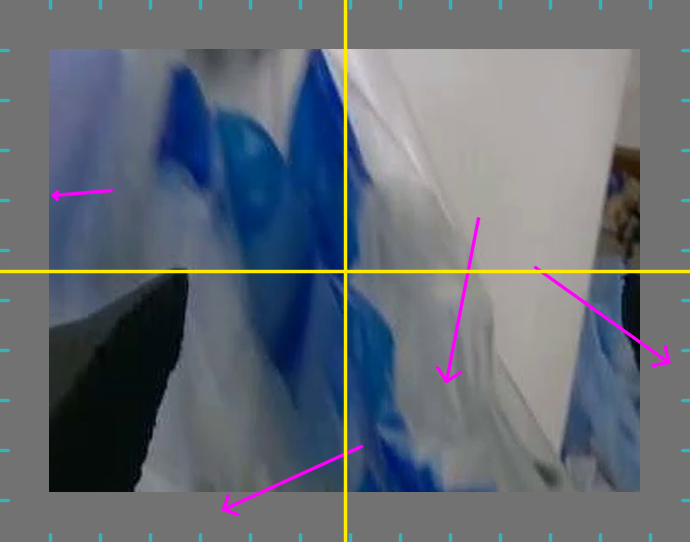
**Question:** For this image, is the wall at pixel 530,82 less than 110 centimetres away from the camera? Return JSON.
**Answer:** {"result": true}

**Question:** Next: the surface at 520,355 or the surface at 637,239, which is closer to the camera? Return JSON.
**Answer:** {"result": "surface at 520,355"}

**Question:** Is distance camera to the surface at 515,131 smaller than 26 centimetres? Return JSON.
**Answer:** {"result": false}

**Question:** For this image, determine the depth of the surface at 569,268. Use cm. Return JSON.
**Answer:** {"result_cm": 60.8}

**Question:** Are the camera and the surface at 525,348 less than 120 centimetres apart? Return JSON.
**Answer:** {"result": true}

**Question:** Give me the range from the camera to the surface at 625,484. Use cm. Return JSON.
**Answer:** {"result_cm": 79.1}

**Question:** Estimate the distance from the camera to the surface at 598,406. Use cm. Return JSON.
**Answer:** {"result_cm": 82.7}

